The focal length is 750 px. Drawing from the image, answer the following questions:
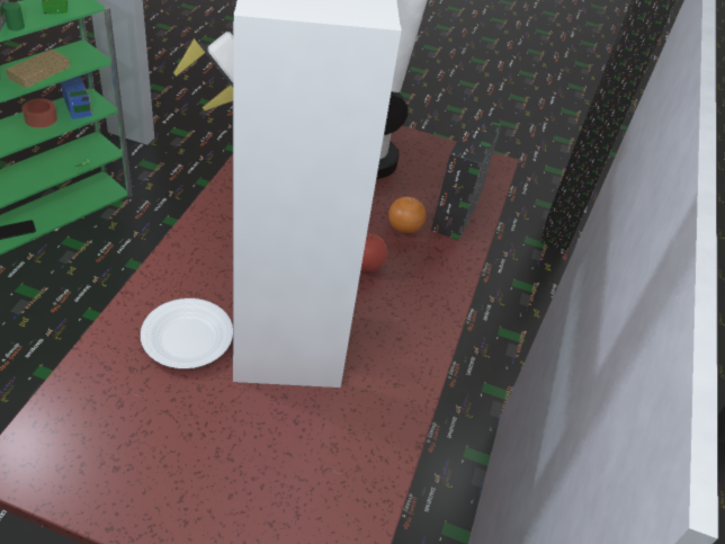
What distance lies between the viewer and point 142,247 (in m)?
2.73

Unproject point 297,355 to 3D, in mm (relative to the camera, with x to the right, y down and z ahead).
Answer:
(-101, 130, 1172)

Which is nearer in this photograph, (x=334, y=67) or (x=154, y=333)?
(x=334, y=67)

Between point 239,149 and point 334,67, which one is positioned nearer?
point 334,67

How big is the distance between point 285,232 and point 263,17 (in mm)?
300

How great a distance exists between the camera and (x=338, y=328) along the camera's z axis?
1.13 metres

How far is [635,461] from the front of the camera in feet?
2.43

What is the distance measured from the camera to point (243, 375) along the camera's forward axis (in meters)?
1.21

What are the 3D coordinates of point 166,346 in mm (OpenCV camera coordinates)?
(-328, 124, 1245)

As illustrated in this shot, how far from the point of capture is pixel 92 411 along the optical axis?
114.5 centimetres

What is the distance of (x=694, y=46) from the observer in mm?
1169

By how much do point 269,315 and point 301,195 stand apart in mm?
235

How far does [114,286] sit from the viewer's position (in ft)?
8.47

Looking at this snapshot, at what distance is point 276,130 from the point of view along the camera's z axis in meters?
0.87

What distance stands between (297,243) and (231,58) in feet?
1.89

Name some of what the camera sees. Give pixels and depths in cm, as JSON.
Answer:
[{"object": "plate", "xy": [186, 332], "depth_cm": 127.0}, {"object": "box", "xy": [465, 177], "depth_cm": 142.4}]

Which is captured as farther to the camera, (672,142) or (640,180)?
(640,180)

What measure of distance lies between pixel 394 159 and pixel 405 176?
0.155 ft
